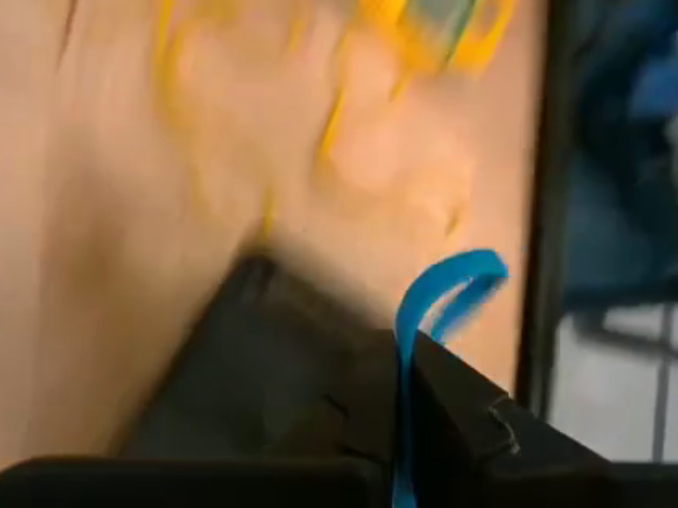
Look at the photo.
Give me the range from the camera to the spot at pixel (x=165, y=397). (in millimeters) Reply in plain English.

Along the camera's viewing axis, the spot at pixel (x=165, y=397) is 196 mm out.

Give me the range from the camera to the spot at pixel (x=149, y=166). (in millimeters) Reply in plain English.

Along the camera's viewing axis, the spot at pixel (x=149, y=166) is 190 mm out.

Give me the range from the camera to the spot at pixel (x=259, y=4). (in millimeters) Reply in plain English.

Along the camera's viewing axis, the spot at pixel (x=259, y=4) is 208 mm out.

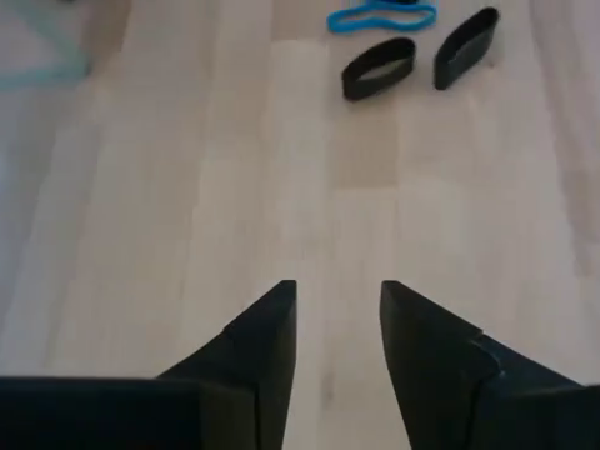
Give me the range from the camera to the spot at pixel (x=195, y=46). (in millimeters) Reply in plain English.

Along the camera's viewing axis, the spot at pixel (x=195, y=46) is 340 mm out.

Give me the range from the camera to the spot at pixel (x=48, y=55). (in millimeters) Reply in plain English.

Along the camera's viewing axis, the spot at pixel (x=48, y=55) is 381 mm out.

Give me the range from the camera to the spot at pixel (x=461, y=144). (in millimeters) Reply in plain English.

Along the camera's viewing axis, the spot at pixel (x=461, y=144) is 259 mm out.

